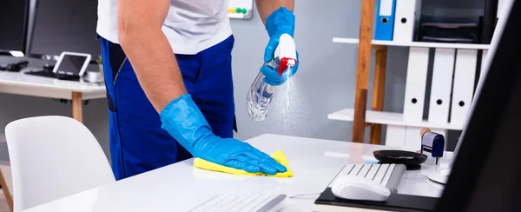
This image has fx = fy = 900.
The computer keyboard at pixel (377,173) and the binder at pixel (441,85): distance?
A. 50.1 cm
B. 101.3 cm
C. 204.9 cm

C

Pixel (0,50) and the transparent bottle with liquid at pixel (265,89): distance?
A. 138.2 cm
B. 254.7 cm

B

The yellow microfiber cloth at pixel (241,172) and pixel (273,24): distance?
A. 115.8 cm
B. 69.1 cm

B

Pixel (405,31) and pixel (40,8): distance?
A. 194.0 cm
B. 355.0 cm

A

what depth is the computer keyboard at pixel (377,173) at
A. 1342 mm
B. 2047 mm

B

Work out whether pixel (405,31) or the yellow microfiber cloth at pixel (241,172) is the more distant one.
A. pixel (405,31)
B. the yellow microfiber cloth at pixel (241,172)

A

